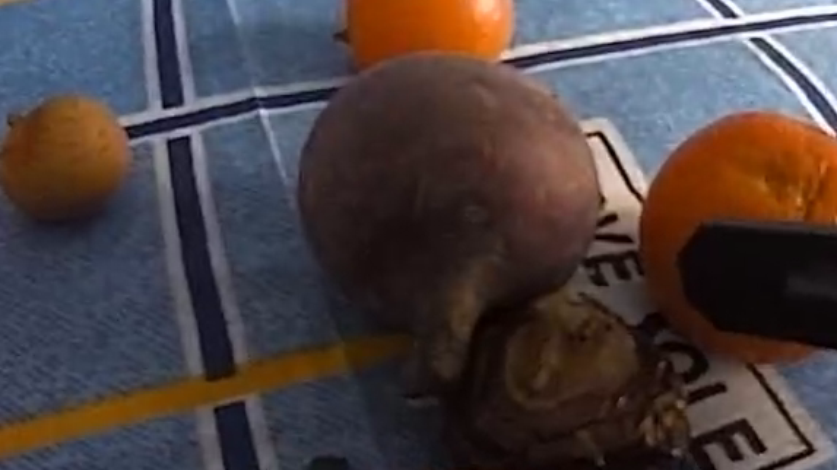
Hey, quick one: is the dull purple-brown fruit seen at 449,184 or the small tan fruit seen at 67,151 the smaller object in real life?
the small tan fruit

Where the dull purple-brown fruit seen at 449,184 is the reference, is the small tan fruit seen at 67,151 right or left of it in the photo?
left

